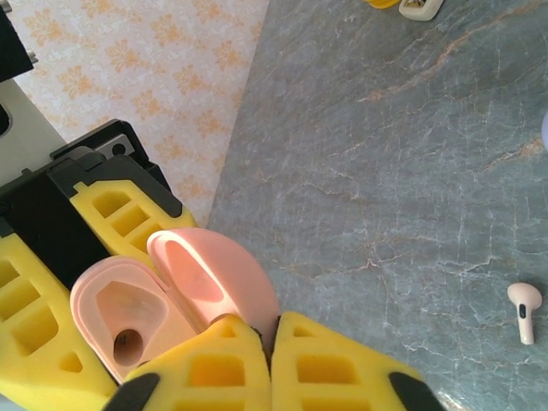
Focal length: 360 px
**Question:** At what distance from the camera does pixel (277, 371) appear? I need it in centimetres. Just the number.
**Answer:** 6.5

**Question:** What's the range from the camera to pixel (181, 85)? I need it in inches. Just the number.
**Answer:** 27.8

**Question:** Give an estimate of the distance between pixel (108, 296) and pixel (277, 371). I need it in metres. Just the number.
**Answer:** 0.049

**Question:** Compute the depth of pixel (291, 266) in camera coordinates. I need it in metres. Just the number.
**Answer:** 0.426

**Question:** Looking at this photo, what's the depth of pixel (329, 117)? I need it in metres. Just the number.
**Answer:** 0.416

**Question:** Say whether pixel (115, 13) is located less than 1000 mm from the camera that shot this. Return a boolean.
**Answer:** True

